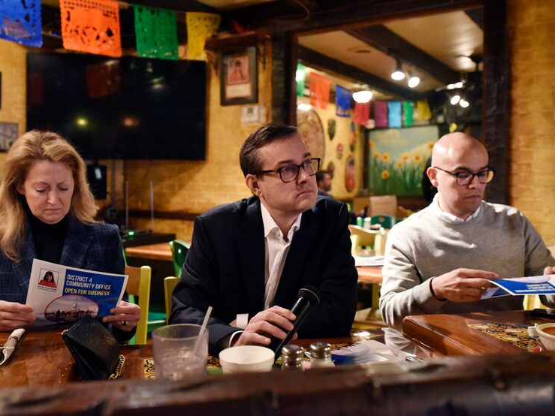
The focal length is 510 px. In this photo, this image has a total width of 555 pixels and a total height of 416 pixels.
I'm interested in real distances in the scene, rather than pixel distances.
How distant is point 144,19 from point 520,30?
133 inches

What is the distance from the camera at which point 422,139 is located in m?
11.3

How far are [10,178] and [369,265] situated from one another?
234cm

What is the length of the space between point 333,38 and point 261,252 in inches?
227

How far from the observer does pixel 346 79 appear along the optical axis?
29.6ft

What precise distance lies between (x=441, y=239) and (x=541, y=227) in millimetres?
2333

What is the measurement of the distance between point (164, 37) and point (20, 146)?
3.36 m

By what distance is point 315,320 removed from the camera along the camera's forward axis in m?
1.57

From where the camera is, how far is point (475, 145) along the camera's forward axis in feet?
7.14

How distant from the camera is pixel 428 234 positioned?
221 centimetres

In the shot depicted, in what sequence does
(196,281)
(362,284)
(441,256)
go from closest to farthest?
(196,281)
(441,256)
(362,284)

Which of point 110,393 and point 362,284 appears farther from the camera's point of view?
point 362,284

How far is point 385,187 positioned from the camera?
457 inches

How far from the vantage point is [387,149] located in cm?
1165

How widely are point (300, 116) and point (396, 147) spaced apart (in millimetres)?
3446

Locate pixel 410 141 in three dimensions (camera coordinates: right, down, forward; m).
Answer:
(2.99, -1.49, 11.43)

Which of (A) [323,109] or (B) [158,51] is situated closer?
(B) [158,51]

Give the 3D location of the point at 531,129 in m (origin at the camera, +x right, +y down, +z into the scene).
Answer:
(2.03, -0.63, 4.07)

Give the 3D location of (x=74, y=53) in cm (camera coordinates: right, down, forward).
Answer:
(-221, -168, 551)

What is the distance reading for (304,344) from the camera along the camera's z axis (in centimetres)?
143

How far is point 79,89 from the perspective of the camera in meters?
5.51

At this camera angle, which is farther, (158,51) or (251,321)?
(158,51)

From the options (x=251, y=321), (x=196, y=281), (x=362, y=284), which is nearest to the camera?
(x=251, y=321)
